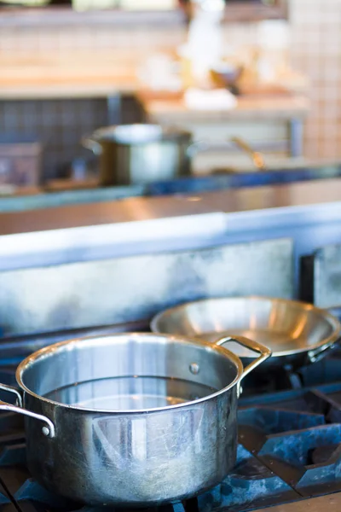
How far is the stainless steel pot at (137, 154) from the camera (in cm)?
343.1
